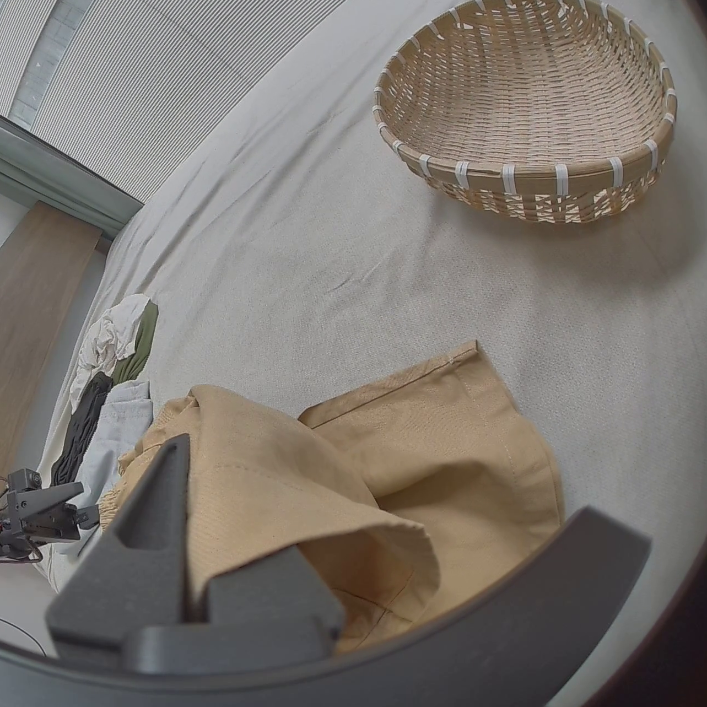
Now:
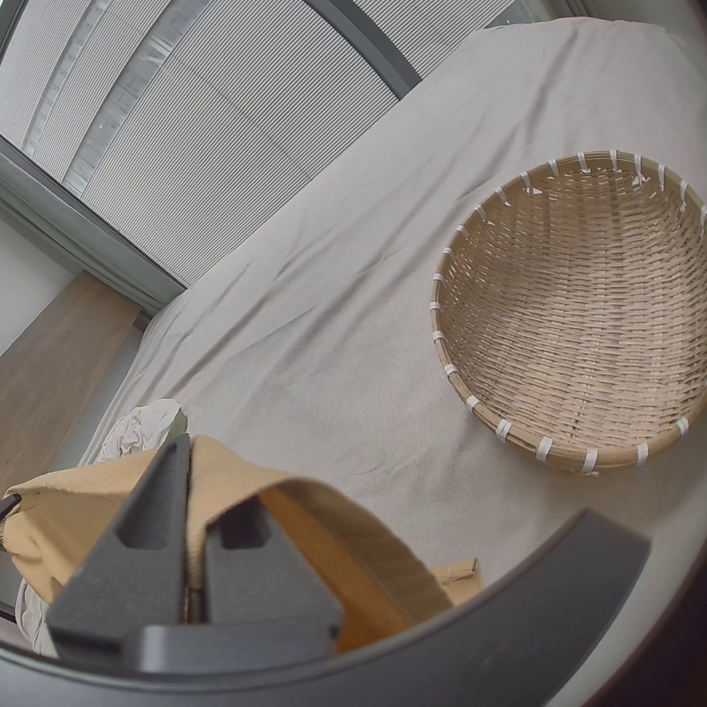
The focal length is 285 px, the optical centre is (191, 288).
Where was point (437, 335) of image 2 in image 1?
[382, 127]
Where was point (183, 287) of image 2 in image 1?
[141, 203]
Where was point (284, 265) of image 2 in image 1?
[238, 150]
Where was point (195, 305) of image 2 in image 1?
[155, 212]
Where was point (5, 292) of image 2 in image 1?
out of view
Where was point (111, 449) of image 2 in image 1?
[87, 354]
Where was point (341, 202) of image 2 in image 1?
[290, 87]
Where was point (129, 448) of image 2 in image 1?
[104, 347]
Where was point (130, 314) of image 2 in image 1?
[92, 237]
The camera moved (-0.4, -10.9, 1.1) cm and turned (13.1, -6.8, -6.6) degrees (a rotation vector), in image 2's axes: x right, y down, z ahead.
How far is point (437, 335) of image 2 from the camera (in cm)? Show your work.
In image 1: (382, 127)
Lens distortion: too large to triangulate
Depth by eye ≈ 18.2 cm
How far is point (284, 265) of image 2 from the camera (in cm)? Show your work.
In image 1: (238, 150)
Lens distortion: too large to triangulate
Depth by eye ≈ 70.1 cm
